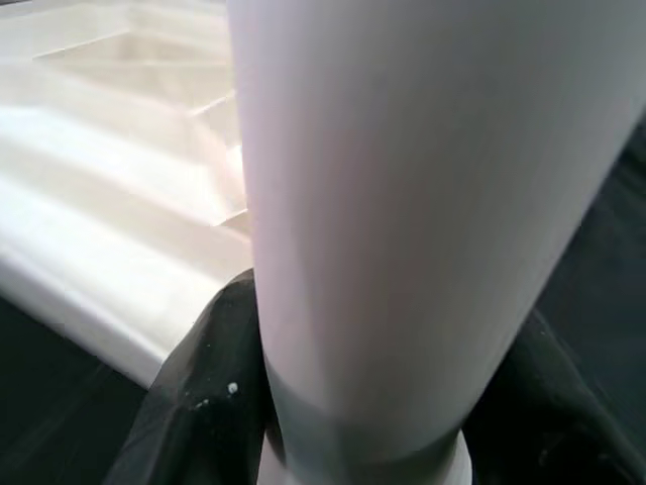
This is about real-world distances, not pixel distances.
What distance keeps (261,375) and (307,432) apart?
0.01 metres

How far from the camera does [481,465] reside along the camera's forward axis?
62 mm

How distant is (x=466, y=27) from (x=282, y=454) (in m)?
0.07

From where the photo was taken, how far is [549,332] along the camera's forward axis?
0.205ft

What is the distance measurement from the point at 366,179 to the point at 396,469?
0.145 feet

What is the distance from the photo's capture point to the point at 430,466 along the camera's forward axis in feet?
0.21

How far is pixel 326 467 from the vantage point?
0.206 ft

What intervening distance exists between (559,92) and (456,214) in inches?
0.63

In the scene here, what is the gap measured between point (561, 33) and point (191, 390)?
5.9 cm

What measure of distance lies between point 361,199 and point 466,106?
0.050ft

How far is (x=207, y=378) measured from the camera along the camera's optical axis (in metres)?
0.06

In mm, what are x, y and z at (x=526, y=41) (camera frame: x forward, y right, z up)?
(38, 19, 18)

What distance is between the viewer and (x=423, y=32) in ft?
0.13

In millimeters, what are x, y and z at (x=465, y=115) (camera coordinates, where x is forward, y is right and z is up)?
(42, 15, 12)

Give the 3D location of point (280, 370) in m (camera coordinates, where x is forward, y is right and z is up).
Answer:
(0.059, -0.006, -0.019)

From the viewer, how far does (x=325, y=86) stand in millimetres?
45

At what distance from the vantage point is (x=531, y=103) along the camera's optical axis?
4.1 cm

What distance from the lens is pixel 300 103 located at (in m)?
0.05
